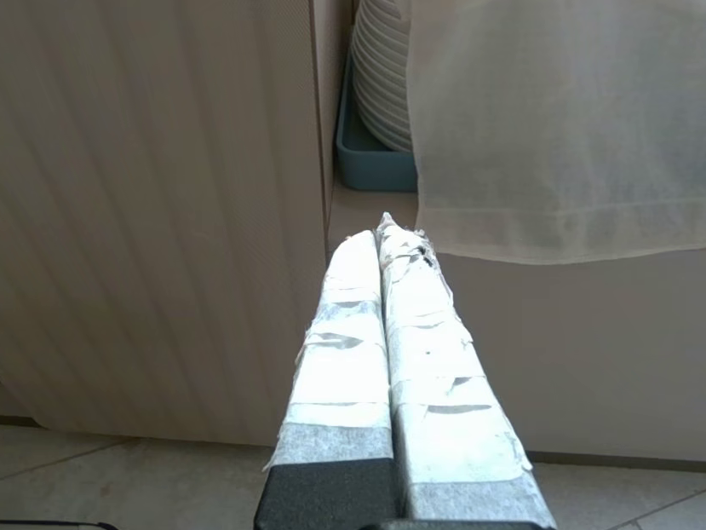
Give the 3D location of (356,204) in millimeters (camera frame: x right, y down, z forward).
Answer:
(3, -53, 482)

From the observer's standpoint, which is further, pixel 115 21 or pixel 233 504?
pixel 233 504

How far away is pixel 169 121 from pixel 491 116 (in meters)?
0.233

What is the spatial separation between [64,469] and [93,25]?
2.124 ft

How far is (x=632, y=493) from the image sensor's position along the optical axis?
2.305 feet

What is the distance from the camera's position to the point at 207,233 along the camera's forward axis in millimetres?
434

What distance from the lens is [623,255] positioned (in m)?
0.433

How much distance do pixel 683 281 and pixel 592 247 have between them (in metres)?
0.097

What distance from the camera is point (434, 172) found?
0.454 metres

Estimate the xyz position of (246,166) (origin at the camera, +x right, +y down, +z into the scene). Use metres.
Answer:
(-0.075, -0.069, 0.383)

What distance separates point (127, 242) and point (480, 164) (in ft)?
0.970

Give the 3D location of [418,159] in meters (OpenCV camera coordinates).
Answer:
(0.054, -0.086, 0.453)

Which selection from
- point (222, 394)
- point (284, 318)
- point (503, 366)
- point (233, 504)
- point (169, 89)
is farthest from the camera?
point (233, 504)

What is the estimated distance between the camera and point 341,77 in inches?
19.26

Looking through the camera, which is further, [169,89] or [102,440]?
[102,440]

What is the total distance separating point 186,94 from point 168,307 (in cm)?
23.2

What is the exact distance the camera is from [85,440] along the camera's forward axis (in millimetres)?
763

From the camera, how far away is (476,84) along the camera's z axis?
405 millimetres

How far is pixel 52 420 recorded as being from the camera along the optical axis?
70.4 centimetres

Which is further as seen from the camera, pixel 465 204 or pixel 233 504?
pixel 233 504

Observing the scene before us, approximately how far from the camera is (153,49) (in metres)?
0.324

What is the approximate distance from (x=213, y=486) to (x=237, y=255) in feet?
1.371

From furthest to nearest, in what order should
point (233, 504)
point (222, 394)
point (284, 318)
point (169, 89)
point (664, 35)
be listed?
point (233, 504) > point (222, 394) > point (284, 318) > point (664, 35) > point (169, 89)
